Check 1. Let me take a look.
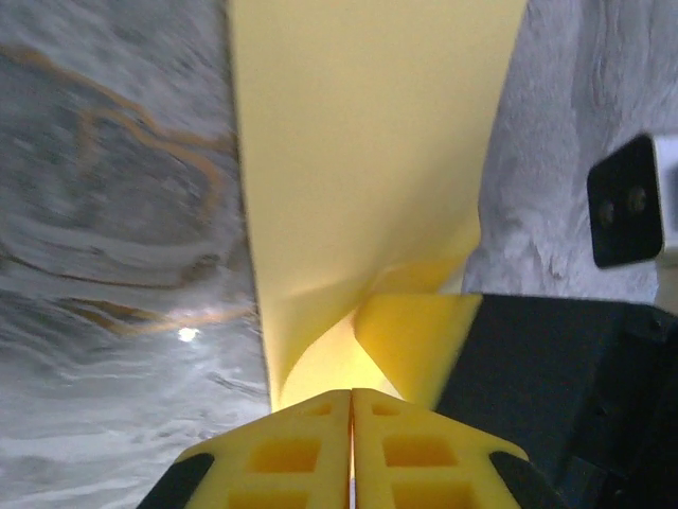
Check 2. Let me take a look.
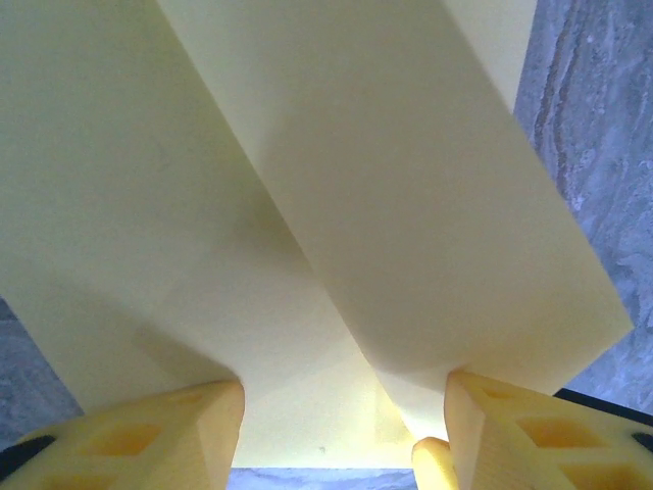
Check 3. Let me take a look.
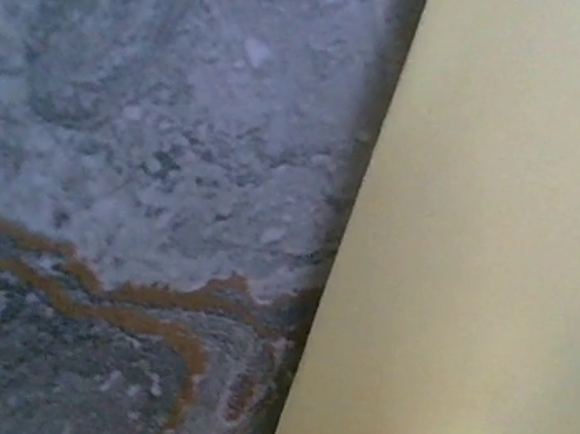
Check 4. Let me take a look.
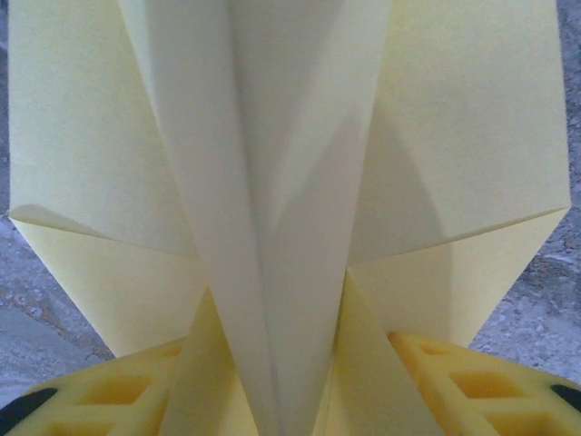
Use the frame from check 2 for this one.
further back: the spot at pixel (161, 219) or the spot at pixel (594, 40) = The spot at pixel (594, 40)
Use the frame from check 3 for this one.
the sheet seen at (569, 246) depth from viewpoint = 3.9 inches
